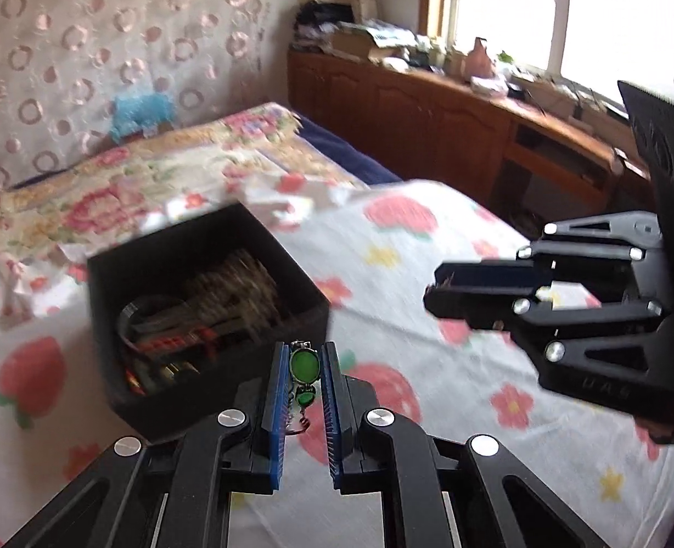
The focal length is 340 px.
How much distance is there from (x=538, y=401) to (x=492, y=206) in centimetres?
126.9

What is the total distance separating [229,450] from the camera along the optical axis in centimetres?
6.8

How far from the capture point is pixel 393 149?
1.565m

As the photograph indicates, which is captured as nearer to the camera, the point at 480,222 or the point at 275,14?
the point at 480,222

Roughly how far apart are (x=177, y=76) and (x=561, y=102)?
1.978 meters

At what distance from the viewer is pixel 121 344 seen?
188mm

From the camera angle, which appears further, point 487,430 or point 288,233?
point 288,233

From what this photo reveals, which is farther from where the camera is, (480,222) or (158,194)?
(158,194)

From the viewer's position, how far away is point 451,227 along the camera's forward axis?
0.346 metres

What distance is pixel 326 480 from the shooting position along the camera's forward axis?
0.162 meters

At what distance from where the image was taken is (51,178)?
885mm

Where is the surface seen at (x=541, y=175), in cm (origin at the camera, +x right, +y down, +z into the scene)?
(75.9, -35.1, 103.5)

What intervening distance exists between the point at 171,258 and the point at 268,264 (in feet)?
0.252

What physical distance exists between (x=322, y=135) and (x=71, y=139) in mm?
1427

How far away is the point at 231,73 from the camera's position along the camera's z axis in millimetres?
1690

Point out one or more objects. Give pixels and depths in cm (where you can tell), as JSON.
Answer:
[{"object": "black jewelry box", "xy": [218, 379], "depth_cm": 15.8}, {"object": "green-stone bracelet", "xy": [304, 365]}, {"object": "bedspread", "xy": [309, 547], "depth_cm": 13.3}]

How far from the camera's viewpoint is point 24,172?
1.210 metres

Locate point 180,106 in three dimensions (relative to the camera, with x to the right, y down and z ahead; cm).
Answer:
(-89.5, -98.5, 164.1)
